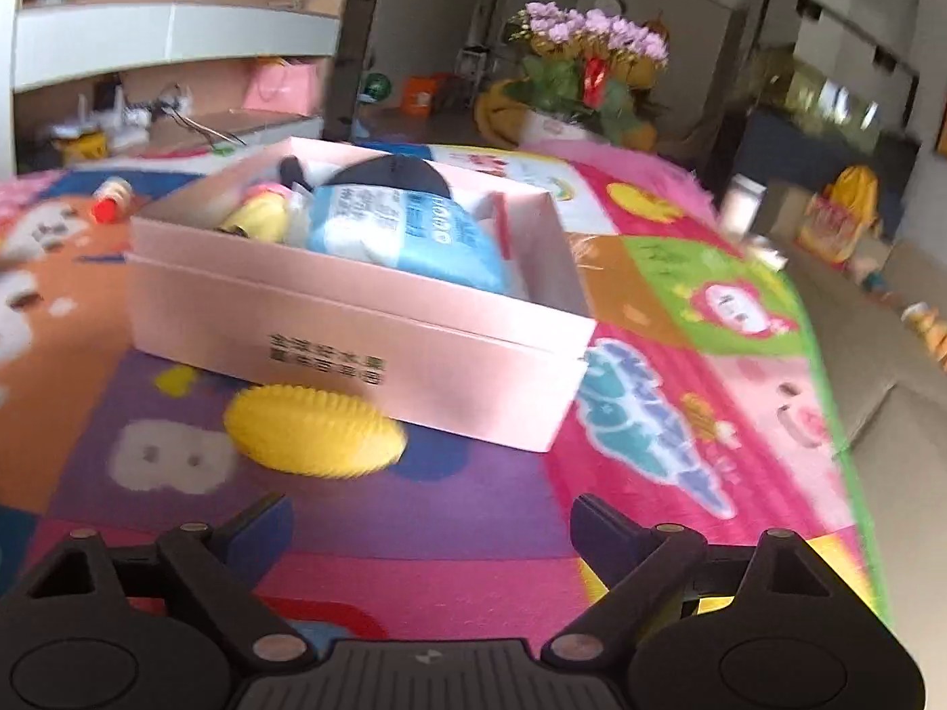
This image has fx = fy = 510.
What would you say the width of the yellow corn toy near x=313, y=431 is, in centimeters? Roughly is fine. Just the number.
3
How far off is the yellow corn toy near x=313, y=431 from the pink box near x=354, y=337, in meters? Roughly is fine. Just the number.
0.04
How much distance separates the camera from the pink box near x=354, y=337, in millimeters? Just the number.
195
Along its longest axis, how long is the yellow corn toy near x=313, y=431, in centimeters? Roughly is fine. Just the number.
7
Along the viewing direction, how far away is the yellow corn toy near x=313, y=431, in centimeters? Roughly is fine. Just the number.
17
